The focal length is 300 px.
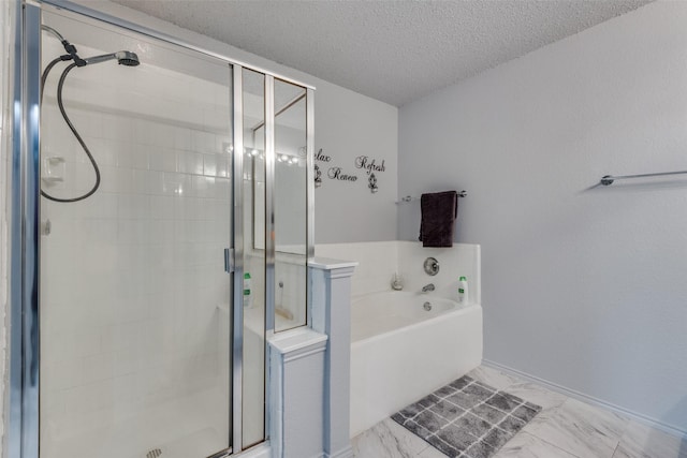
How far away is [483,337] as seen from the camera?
7.63 feet

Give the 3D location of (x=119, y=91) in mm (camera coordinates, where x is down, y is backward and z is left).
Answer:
(-752, -1626, 1225)

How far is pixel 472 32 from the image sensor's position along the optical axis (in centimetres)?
184

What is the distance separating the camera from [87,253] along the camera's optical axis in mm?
1556

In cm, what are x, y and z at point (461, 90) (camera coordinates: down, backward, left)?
(-114, -245, -97)

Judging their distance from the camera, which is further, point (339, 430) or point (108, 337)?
point (108, 337)

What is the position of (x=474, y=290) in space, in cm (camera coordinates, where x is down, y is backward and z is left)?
(48, -234, -104)

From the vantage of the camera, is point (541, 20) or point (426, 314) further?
point (426, 314)

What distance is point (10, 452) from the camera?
0.84m

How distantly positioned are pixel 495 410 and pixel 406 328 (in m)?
0.71

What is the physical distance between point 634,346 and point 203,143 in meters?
2.81

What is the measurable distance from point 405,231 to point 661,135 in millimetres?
1809

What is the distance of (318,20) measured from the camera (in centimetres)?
174

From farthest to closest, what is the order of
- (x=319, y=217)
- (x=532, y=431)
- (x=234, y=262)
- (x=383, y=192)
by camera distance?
(x=383, y=192) > (x=319, y=217) > (x=532, y=431) > (x=234, y=262)

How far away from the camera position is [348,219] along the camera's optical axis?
2.64m

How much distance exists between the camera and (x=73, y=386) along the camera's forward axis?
1.52 m

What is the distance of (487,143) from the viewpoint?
2285 mm

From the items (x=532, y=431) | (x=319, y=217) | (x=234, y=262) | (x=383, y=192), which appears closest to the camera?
(x=234, y=262)

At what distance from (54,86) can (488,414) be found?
2711 mm

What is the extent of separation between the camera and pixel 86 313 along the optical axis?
156cm

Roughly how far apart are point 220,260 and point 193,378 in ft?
2.47

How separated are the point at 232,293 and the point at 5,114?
0.87 metres

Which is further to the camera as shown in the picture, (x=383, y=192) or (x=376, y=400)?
(x=383, y=192)
